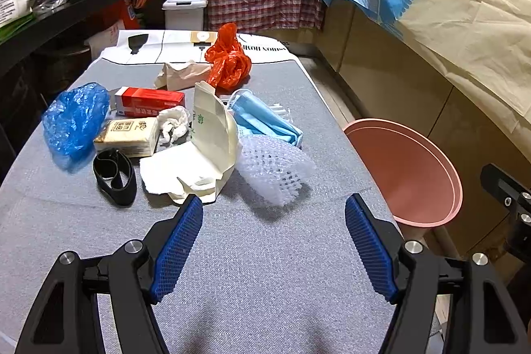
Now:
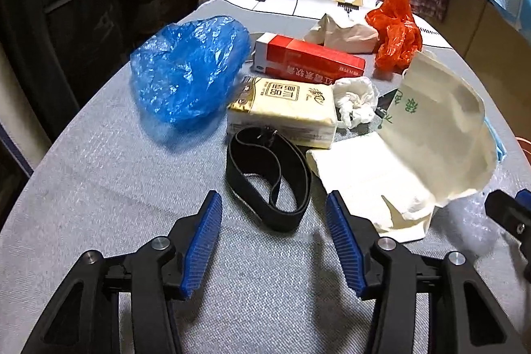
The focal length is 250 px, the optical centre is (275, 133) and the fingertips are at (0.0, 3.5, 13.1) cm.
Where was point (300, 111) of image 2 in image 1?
[130, 137]
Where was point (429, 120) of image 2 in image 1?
[211, 126]
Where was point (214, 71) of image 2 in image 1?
[85, 121]
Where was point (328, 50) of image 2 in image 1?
[159, 92]
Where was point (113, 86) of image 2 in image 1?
[34, 138]
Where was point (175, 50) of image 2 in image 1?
[66, 110]
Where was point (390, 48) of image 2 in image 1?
[211, 77]
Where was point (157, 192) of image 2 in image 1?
[64, 195]
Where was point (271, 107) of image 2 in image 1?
[114, 137]
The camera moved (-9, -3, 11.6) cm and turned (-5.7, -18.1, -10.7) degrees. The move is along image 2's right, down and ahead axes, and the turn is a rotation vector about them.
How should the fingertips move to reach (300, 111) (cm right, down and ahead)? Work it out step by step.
In image 1: (130, 137)
Lens distortion: too large to triangulate
Depth by eye ≈ 16.2 cm
Right of the camera = (x - centre x) × depth / focal length = (300 - 275) × 16.2 / 250 = 1.6 cm
Down from the camera = (y - centre y) × depth / focal length = (111 - 133) × 16.2 / 250 = -1.4 cm
From the fingertips = (right, down, depth) - fingertips = (1.6, -1.4, 16.2) - (0.0, 3.5, 13.1) = (1.6, -4.9, 3.1) cm
Would closing now pinch that exact spot? no
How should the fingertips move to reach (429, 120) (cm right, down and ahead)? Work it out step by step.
In image 1: (211, 126)
Lens distortion: too large to triangulate
Depth by eye ≈ 15.2 cm
Right of the camera ≈ 10.8 cm
Down from the camera ≈ -0.9 cm
From the fingertips = (right, down, depth) - fingertips = (10.8, -0.9, 15.2) - (0.0, 3.5, 13.1) = (10.8, -4.4, 2.1) cm
Would closing now pinch that exact spot? no
